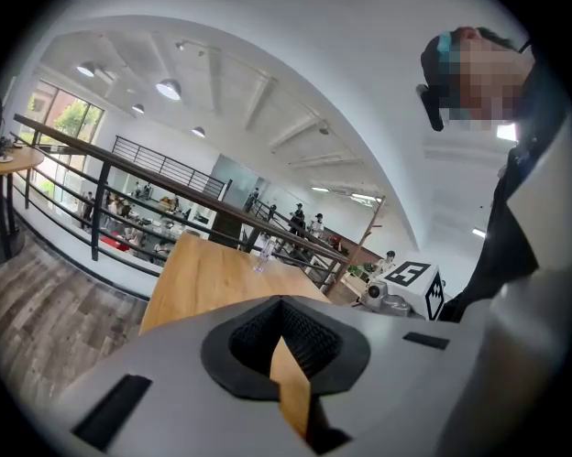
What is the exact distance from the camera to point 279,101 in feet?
9.810

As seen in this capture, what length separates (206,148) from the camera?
17.419 ft

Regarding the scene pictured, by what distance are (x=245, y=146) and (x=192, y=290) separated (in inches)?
263.74

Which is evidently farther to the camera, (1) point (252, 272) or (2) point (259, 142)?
(2) point (259, 142)

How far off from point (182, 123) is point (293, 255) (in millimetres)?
6896

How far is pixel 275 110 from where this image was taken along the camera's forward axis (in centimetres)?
343.8

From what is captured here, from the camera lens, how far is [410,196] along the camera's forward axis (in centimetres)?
193.5

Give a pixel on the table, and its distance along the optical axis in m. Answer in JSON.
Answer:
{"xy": [211, 277], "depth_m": 0.532}

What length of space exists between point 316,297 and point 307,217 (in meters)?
5.755

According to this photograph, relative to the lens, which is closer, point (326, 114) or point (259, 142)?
point (326, 114)

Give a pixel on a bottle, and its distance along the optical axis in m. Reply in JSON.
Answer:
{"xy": [264, 255], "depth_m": 0.790}

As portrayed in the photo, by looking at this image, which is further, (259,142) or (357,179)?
(259,142)

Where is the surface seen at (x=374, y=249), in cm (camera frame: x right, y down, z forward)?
(341.9, 81.3, 483.3)

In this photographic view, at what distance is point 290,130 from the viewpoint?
4.183 m

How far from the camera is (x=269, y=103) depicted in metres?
3.228

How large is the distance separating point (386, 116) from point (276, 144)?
15.451 feet

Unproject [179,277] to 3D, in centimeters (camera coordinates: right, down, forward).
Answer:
(-40.0, 18.3, 42.7)

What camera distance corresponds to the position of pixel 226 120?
4.748 meters

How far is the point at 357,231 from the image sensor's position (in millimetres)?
5428
